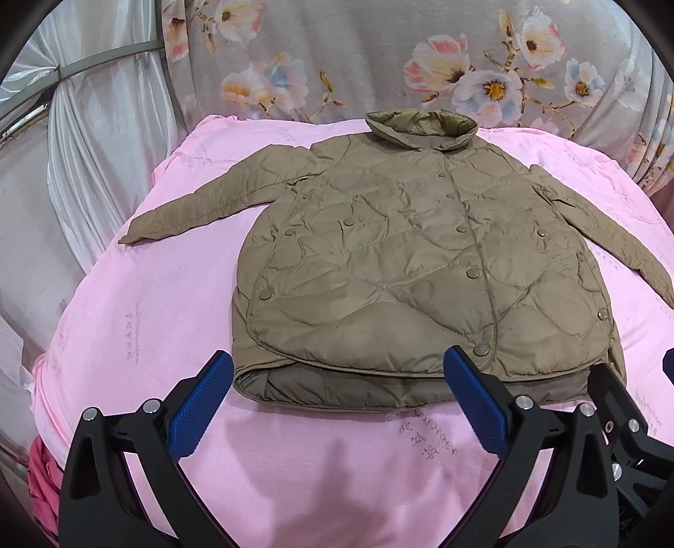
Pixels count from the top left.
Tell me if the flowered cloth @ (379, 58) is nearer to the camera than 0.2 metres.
no
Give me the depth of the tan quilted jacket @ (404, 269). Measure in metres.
0.257 metres
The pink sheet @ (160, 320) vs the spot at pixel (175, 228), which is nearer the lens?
the pink sheet @ (160, 320)
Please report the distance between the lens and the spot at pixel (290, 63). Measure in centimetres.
52.3 centimetres
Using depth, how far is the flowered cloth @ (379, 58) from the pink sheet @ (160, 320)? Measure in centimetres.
72.2 centimetres
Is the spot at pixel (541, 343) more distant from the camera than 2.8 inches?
yes
